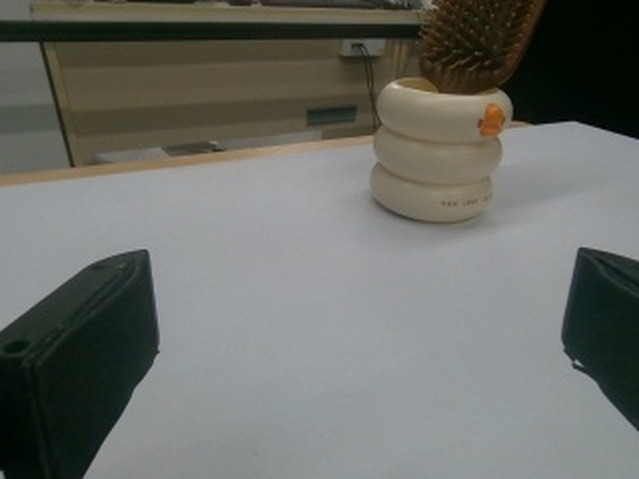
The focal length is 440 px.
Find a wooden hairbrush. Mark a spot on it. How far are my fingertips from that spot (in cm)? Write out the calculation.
Where the fingertips would meet: pixel (349, 268), depth ~ 11.4 cm
Wooden hairbrush: pixel (478, 32), depth ~ 31.9 cm
Forward = object depth - fingertip depth = 31.9 - 11.4 = 20.5 cm
Right of the fingertips ~ 11.3 cm
Down from the fingertips ~ -16.1 cm
Straight-line distance = sqrt(forward**2 + right**2 + down**2) = sqrt(20.5**2 + 11.3**2 + (-16.1)**2) = 28.4 cm
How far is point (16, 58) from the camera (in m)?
1.13
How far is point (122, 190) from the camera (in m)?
0.38
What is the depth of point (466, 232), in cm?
33.4
